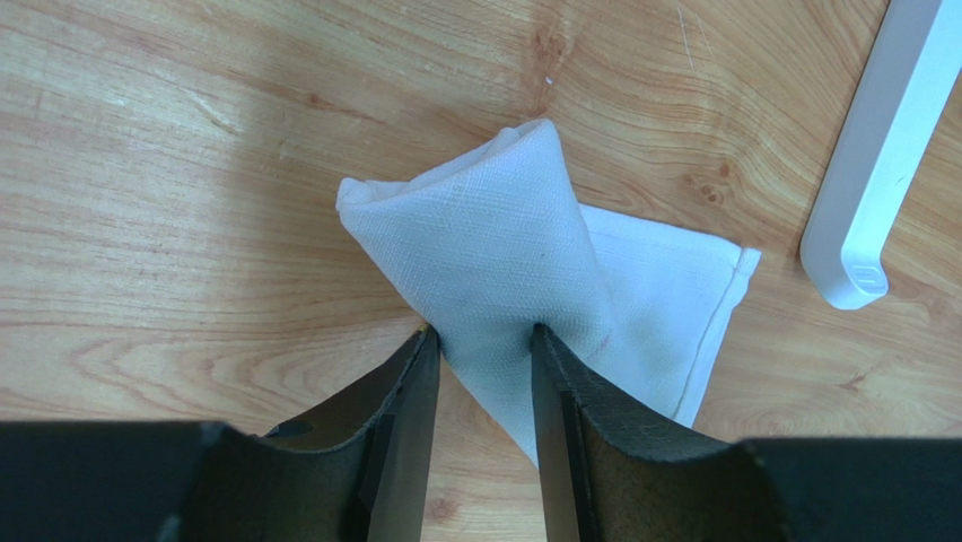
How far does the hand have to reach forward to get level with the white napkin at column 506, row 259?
0.9 cm
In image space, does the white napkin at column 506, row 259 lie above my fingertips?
yes
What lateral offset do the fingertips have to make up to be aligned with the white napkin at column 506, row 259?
right: 0.6 cm
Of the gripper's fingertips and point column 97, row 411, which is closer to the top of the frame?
the gripper's fingertips
